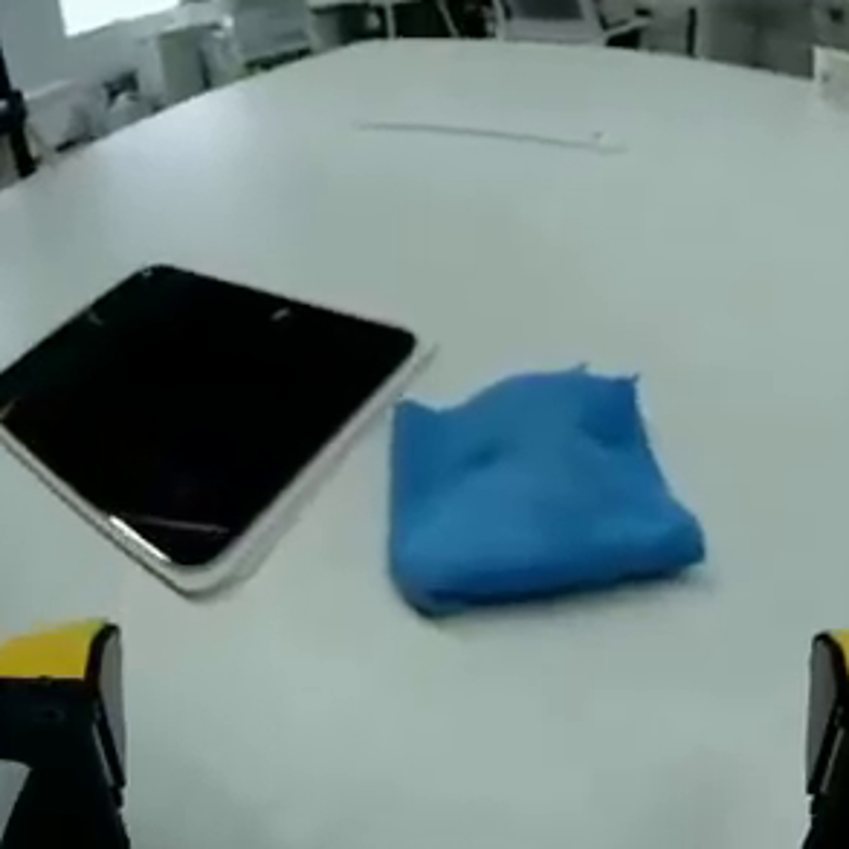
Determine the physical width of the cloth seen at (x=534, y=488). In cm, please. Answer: Around 9.6 centimetres
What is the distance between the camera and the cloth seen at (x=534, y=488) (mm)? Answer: Around 195 millimetres
